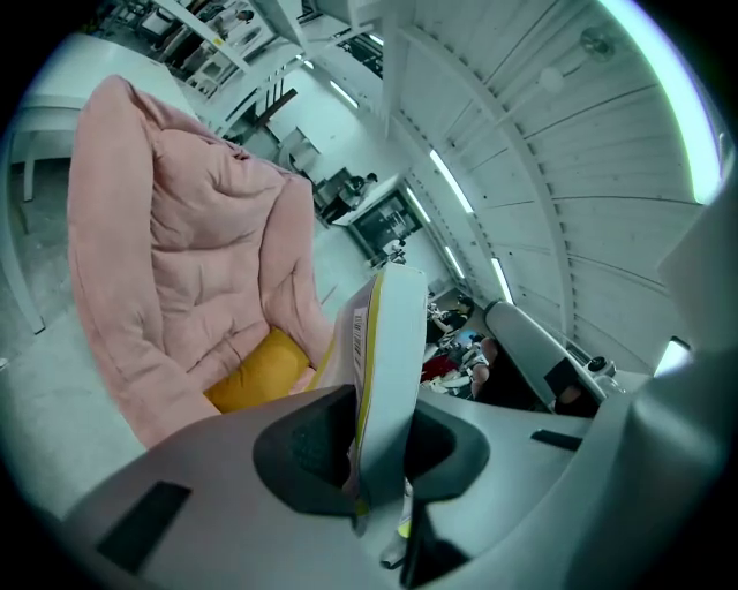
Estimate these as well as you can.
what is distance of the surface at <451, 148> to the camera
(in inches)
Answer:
About 90.3 inches
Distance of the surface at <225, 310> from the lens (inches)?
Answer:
About 16.6 inches
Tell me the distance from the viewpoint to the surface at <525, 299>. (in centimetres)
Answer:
About 306.7 centimetres
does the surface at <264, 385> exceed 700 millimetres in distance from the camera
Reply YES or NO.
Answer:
NO
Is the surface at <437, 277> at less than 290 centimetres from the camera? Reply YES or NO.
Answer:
NO
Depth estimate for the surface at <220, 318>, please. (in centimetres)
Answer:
About 40.5 centimetres
